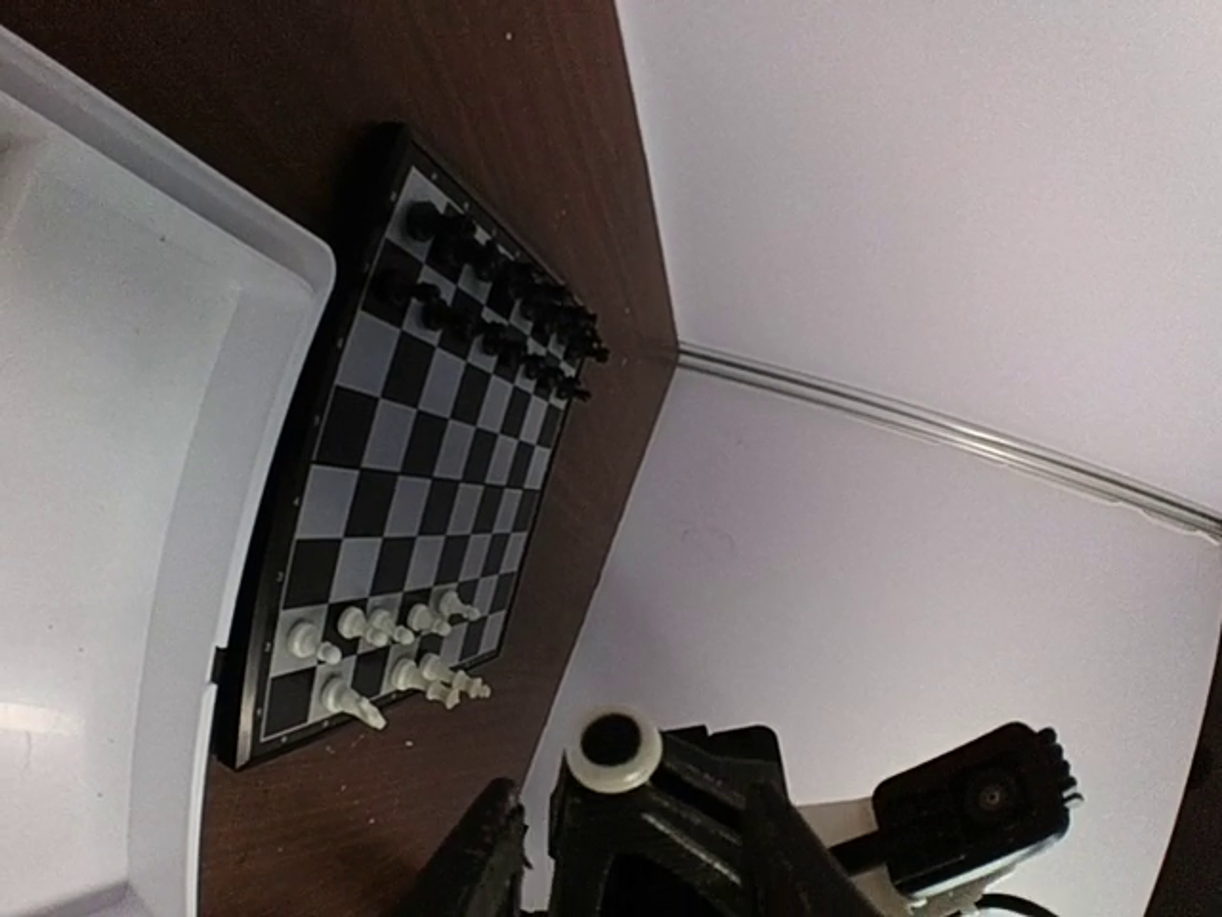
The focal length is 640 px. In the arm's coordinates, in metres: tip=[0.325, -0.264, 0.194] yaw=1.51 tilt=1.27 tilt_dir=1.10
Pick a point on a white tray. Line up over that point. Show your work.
White tray: pixel (163, 297)
Spot straight below the gripper: (604, 800)
Gap right in the picture ~ 0.069 m (as if seen from straight overhead; perspective puts the point's pixel left of the landing spot)
Gap up in the picture ~ 0.028 m
Picture right, in the arm's axes = (cos(yaw), sin(yaw)) = (cos(1.51), sin(1.51)) = (0.061, 0.998)
Picture up, in the arm's axes = (-sin(yaw), cos(yaw)) = (-0.998, 0.061)
Move = gap right * picture right + gap up * picture up = 0.069 * (0.061, 0.998) + 0.028 * (-0.998, 0.061) = (-0.024, 0.071) m
Goal = tip + move = (0.325, -0.264) + (-0.024, 0.071) = (0.301, -0.193) m
Distance to move = sqrt((-0.024)**2 + 0.071**2) = 0.075 m
Lined up before the move (within 0.02 m)? 0.075 >= 0.02, so no
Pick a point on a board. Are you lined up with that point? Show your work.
Board: pixel (440, 386)
Spot straight below the gripper: (604, 800)
Gap right in the picture ~ 0.178 m (as if seen from straight overhead; perspective puts the point's pixel left of the landing spot)
Gap up in the picture ~ -0.091 m (as if seen from straight overhead; perspective puts the point's pixel above the landing spot)
Picture right, in the arm's axes = (cos(yaw), sin(yaw)) = (cos(1.51), sin(1.51)) = (0.061, 0.998)
Picture up, in the arm's axes = (-sin(yaw), cos(yaw)) = (-0.998, 0.061)
Move = gap right * picture right + gap up * picture up = 0.178 * (0.061, 0.998) + (-0.091) * (-0.998, 0.061) = (0.102, 0.172) m
Goal = tip + move = (0.325, -0.264) + (0.102, 0.172) = (0.427, -0.092) m
Distance to move = sqrt(0.102**2 + 0.172**2) = 0.200 m
Lined up (within 0.02 m)? 0.200 >= 0.02, so no
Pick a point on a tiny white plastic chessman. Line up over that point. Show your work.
Tiny white plastic chessman: pixel (340, 698)
Spot straight below the gripper: (604, 800)
Gap right in the picture ~ 0.036 m (as if seen from straight overhead; perspective puts the point's pixel left of the landing spot)
Gap up in the picture ~ -0.171 m (as if seen from straight overhead; perspective puts the point's pixel above the landing spot)
Picture right, in the arm's axes = (cos(yaw), sin(yaw)) = (cos(1.51), sin(1.51)) = (0.061, 0.998)
Picture up, in the arm's axes = (-sin(yaw), cos(yaw)) = (-0.998, 0.061)
Move = gap right * picture right + gap up * picture up = 0.036 * (0.061, 0.998) + (-0.171) * (-0.998, 0.061) = (0.173, 0.025) m
Goal = tip + move = (0.325, -0.264) + (0.173, 0.025) = (0.498, -0.239) m
Distance to move = sqrt(0.173**2 + 0.025**2) = 0.175 m
Lined up before the move (within 0.02 m)? 0.175 >= 0.02, so no
